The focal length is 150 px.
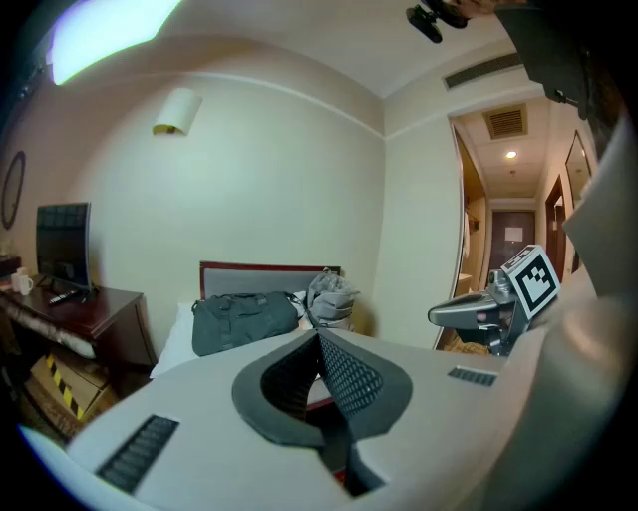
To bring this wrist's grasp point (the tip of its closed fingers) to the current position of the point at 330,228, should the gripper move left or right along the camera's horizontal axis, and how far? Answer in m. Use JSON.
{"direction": "right", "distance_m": 0.109}

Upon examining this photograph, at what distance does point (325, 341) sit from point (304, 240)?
89.8cm

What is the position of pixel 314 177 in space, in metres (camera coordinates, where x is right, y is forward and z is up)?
(0.004, 0.960, 0.516)

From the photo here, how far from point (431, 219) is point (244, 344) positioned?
1320 millimetres

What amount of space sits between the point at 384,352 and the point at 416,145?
5.056 ft

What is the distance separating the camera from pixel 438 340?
79.5cm

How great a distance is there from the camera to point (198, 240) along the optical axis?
27.74 inches

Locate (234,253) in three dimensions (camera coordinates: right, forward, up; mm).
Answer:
(-446, 796, 1)

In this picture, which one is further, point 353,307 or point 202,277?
point 353,307

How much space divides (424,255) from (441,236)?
7.09 inches

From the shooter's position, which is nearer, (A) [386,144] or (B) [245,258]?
(B) [245,258]

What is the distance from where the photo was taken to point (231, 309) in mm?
656

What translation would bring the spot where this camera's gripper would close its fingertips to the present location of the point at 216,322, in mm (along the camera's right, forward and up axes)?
(-422, 437, -244)

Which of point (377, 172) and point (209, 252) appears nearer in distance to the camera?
point (209, 252)

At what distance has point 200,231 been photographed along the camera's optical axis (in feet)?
2.312

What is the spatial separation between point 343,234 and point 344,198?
0.891 ft

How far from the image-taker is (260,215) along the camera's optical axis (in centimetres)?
83.9

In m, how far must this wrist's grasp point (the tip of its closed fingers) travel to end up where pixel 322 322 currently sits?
0.726

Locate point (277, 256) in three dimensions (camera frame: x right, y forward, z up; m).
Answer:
(-0.222, 0.907, -0.023)

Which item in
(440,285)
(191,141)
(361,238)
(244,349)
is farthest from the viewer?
(361,238)

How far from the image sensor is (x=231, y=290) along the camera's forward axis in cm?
77.2

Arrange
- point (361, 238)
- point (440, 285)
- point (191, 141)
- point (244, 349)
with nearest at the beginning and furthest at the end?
1. point (244, 349)
2. point (191, 141)
3. point (440, 285)
4. point (361, 238)

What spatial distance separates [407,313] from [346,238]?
768 mm

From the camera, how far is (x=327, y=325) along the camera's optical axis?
755 mm

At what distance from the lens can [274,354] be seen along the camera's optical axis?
0.075m

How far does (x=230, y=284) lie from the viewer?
0.770 m

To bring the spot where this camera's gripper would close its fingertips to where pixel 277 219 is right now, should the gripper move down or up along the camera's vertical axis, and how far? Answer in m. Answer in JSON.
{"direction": "up", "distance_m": 0.260}
